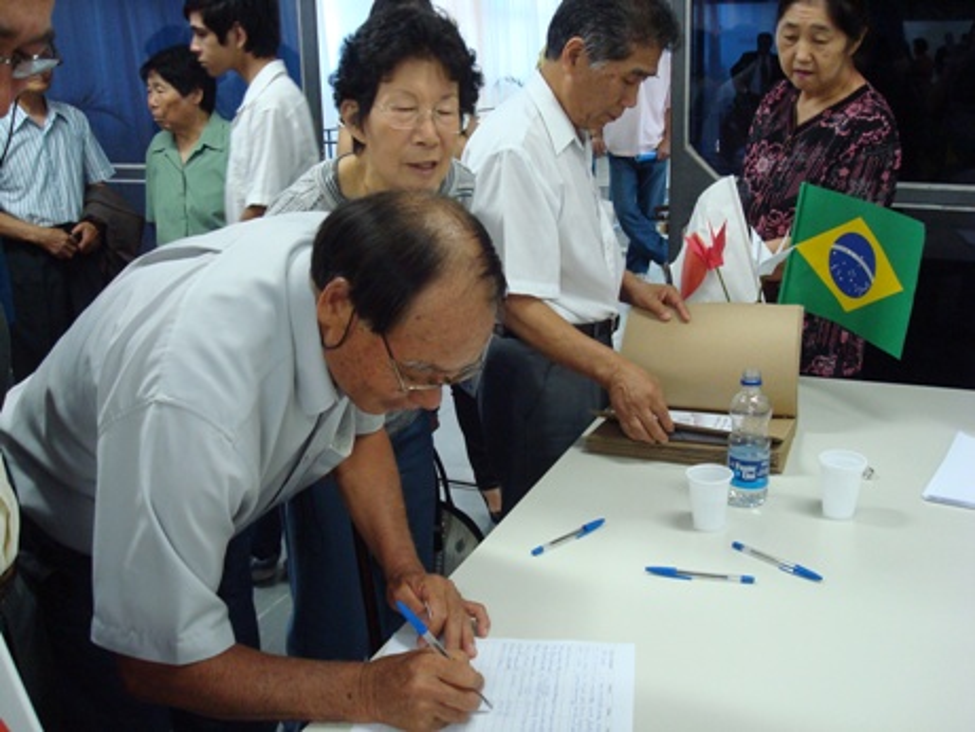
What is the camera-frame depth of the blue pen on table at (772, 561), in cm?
126.8
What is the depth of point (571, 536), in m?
1.373
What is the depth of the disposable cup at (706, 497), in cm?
137.3
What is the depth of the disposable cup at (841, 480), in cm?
140.1
